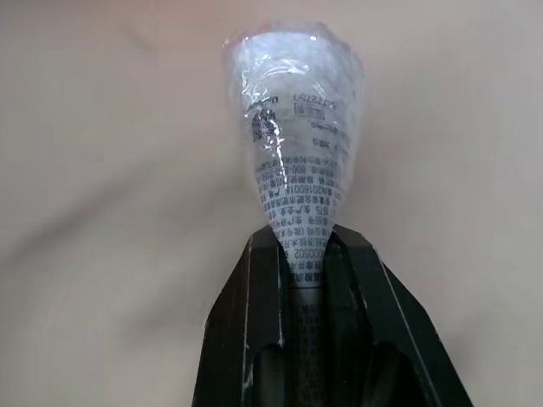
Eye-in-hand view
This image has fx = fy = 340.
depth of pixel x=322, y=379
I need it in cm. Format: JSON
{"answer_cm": 6.8}
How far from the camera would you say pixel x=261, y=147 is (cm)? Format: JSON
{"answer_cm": 8.3}
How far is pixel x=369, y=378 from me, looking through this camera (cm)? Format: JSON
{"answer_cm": 5.9}
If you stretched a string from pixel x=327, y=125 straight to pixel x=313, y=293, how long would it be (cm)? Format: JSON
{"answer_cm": 4.1}
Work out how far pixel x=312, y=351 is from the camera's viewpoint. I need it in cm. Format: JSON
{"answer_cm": 6.9}
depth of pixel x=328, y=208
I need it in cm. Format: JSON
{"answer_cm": 7.7}
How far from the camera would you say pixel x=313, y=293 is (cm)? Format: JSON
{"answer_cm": 7.0}
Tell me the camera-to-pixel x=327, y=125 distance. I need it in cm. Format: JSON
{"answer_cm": 8.5}
